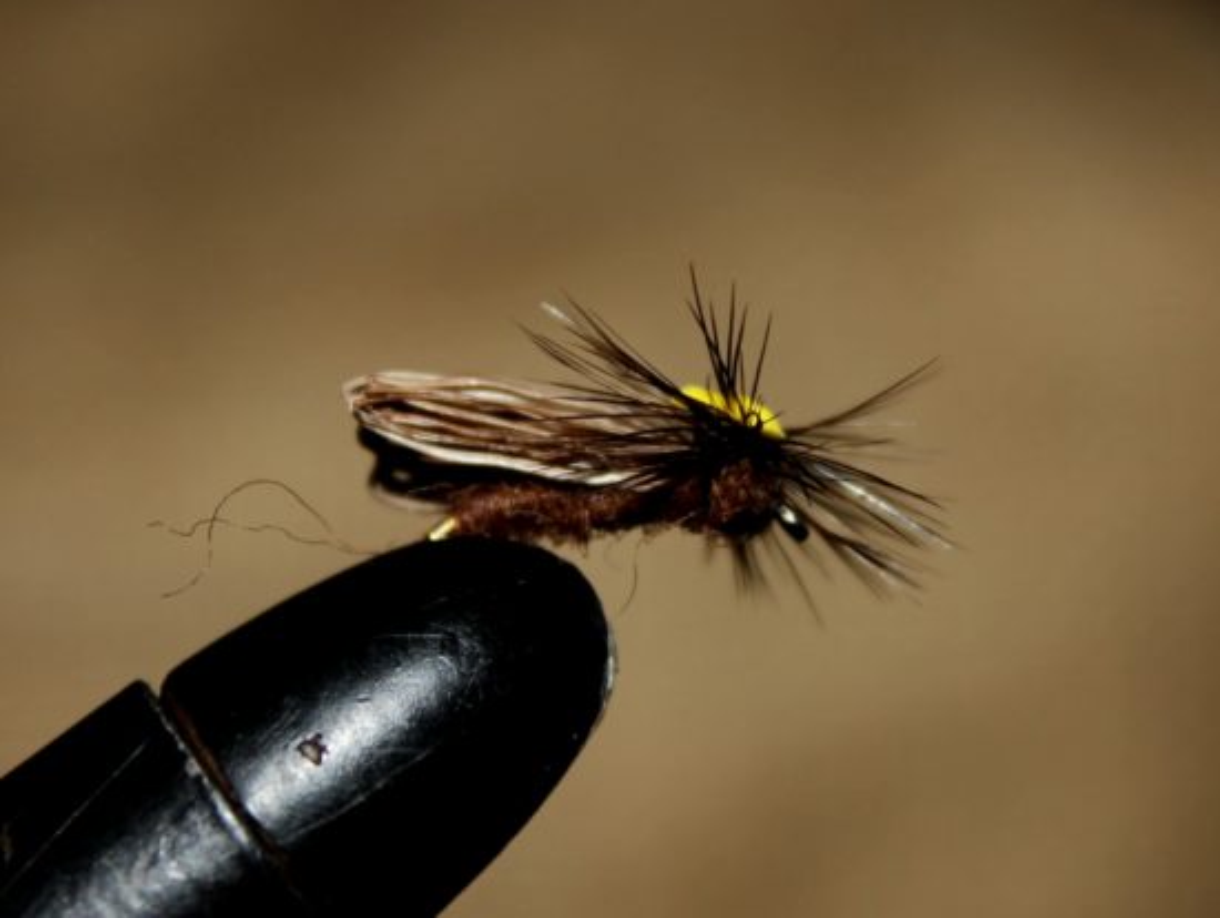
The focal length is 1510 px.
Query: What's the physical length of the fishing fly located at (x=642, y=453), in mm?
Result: About 15 mm
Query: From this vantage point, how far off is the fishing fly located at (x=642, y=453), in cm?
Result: About 3.8 cm
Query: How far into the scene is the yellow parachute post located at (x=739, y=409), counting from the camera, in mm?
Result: About 38 mm
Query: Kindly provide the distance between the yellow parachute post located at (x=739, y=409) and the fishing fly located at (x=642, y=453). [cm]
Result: About 0.3 cm
